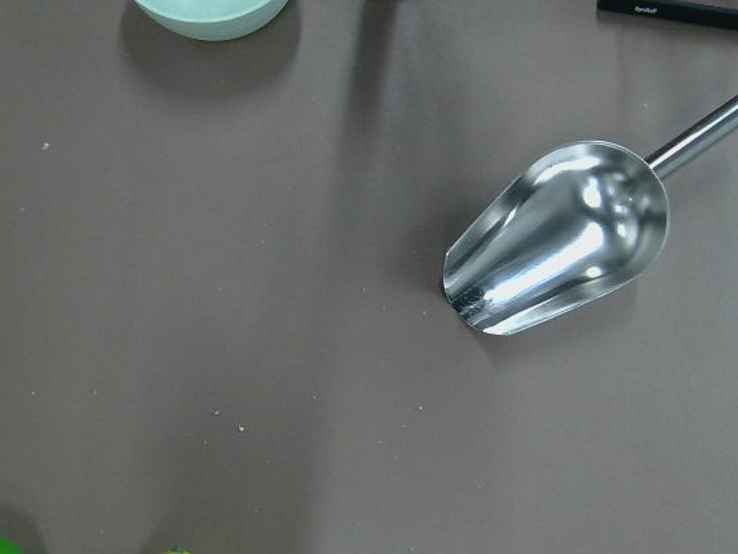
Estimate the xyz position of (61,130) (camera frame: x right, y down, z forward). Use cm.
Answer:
(-22.3, -10.6, 43.9)

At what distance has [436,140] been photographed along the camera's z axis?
0.443 meters

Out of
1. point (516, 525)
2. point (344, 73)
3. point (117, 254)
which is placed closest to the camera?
point (516, 525)

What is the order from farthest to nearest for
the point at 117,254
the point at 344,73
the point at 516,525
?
the point at 344,73 → the point at 117,254 → the point at 516,525

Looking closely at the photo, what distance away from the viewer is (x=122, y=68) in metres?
0.450

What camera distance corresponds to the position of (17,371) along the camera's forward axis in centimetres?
40.3

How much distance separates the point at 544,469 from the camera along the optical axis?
1.307 ft

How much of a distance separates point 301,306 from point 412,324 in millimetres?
76

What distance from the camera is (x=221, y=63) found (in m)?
0.452

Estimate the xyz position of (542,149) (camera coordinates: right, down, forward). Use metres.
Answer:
(0.124, -0.091, 0.443)

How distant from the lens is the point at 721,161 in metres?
0.444

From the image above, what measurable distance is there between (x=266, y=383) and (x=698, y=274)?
0.304 metres

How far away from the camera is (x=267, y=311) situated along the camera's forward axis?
1.362 ft

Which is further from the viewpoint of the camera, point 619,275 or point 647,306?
point 647,306

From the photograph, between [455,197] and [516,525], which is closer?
[516,525]

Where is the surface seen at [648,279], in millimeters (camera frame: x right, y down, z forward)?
(191, 2, 426)

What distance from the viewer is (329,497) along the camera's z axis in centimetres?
39.2

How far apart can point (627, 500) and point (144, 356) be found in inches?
12.91

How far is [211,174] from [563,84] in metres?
0.264

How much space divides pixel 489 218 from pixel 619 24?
0.636ft

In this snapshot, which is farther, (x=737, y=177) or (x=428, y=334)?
(x=737, y=177)

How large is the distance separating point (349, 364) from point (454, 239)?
0.370 feet

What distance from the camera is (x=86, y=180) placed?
0.431m
